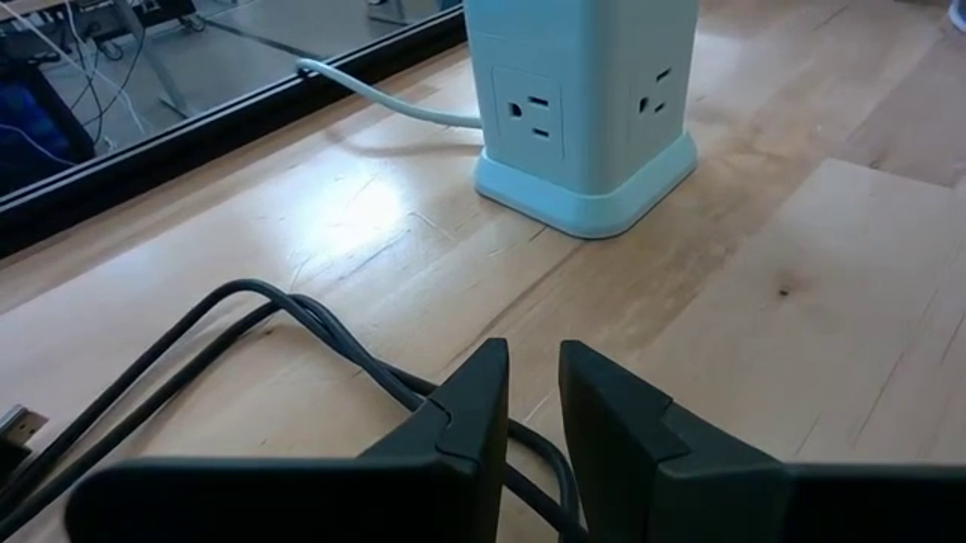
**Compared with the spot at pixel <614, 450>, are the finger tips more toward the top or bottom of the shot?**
Top.

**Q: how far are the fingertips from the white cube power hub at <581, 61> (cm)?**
10.2 centimetres.

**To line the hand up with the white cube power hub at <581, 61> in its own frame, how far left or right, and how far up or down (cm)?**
Right 2.0 centimetres, up 6.7 centimetres.

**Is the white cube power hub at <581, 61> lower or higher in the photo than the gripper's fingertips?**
Higher.

